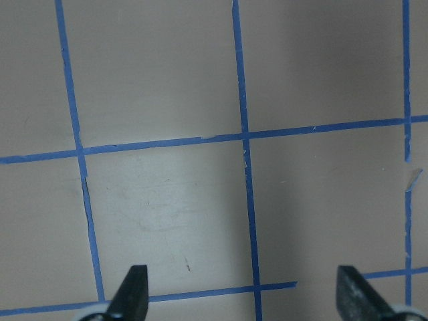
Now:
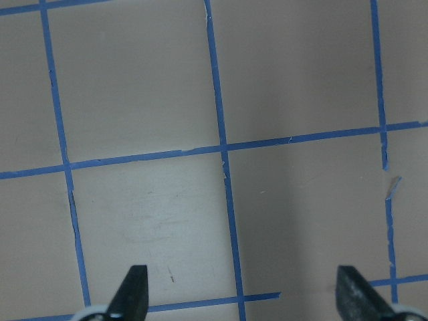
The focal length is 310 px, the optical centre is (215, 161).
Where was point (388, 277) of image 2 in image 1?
[403, 267]
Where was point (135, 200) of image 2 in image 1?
[152, 188]
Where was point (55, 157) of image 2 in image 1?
[68, 141]
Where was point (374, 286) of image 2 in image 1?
[389, 276]
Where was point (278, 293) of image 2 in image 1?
[294, 283]
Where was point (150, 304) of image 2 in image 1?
[165, 293]
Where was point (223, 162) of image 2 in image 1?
[244, 151]
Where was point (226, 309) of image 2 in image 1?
[242, 298]
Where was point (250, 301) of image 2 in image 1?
[266, 290]
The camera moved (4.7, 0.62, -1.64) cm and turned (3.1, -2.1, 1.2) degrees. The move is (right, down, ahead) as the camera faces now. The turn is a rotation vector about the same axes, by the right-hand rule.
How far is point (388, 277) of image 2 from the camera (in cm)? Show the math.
In image 1: (403, 267)
Lens distortion: small
Corrected for the turn = (403, 267) rotated by (-3.1, 2.1, -1.2) degrees = (425, 285)
Shift in x = 425 - 388 = 37 px
Pixels from centre = 425 - 215 = 210 px
Depth = (focal length * move right - pixels from centre * move ahead) / shift = (310 * 4.7 - 210 * (-1.64)) / 37 = (1457 - (-344.4)) / 37 = 1801.4 / 37 = 48.7 cm
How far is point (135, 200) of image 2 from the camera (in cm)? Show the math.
In image 1: (152, 188)
Lens distortion: small
Corrected for the turn = (152, 188) rotated by (-3.1, 2.1, -1.2) degrees = (164, 206)
Shift in x = 164 - 135 = 29 px
Pixels from centre = 164 - 215 = -51 px
Depth = (focal length * move right - pixels from centre * move ahead) / shift = (310 * 4.7 - (-51) * (-1.64)) / 29 = (1457 - 83.64) / 29 = 1373.36 / 29 = 47.4 cm
